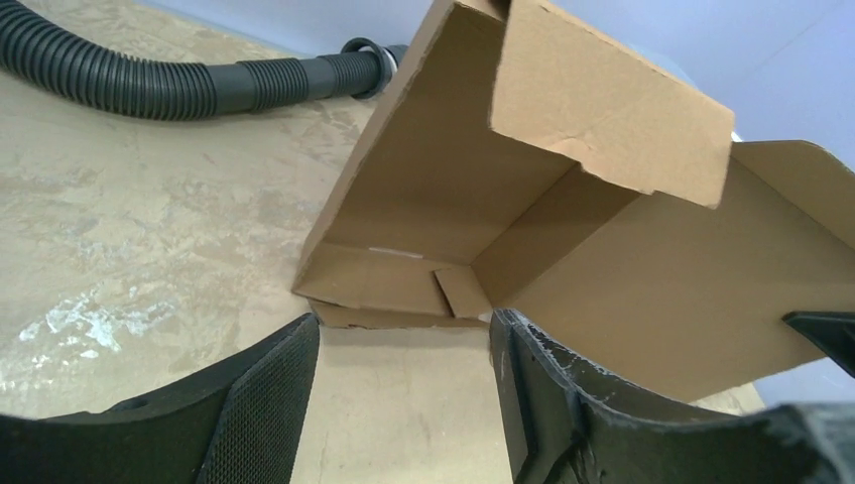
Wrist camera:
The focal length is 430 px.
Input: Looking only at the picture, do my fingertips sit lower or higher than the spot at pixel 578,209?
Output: The fingertips are lower in the picture.
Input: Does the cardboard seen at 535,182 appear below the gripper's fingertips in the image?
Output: No.
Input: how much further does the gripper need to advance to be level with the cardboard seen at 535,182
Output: 20 centimetres more.
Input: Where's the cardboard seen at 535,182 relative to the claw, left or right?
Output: Looks like right.
